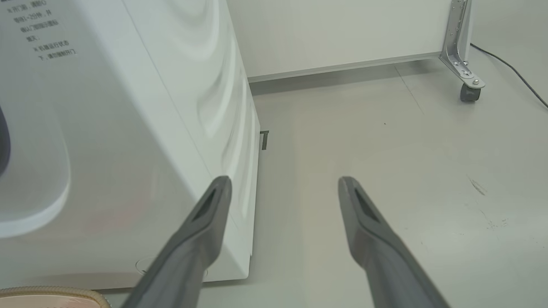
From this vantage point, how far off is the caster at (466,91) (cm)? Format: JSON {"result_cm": 74.1}
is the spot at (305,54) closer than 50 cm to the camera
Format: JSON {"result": false}
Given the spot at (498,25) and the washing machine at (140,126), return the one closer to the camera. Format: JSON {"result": "washing machine at (140,126)"}
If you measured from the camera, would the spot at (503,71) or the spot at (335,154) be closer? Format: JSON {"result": "spot at (335,154)"}
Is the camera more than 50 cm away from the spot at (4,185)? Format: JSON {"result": false}
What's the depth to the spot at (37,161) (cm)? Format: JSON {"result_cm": 28.7}
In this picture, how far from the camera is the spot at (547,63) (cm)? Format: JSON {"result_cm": 83.7}
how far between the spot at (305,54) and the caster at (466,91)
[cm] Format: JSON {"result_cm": 45.3}
